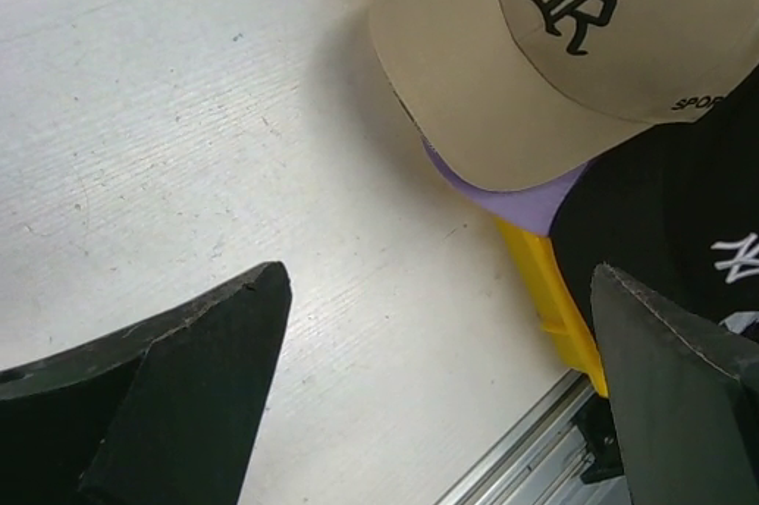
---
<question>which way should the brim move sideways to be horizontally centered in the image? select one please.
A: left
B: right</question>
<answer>A</answer>
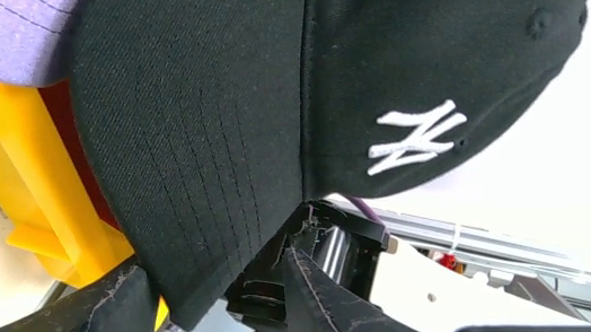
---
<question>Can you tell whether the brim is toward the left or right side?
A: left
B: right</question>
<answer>A</answer>
